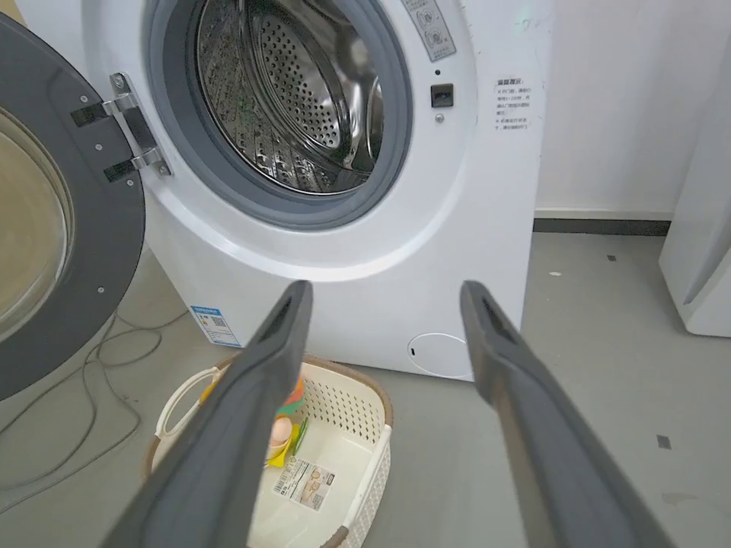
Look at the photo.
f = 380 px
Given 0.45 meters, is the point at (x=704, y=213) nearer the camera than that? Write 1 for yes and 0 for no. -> 0
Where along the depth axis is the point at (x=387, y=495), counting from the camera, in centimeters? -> Looks like 53.2 centimeters.
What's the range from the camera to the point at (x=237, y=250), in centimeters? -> Estimated at 60.1 centimeters.
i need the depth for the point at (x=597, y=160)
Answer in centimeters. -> It's 79.4 centimeters away.
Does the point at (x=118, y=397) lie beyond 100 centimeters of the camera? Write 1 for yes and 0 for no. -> 0
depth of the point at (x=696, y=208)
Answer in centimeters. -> 60.4 centimeters or so.
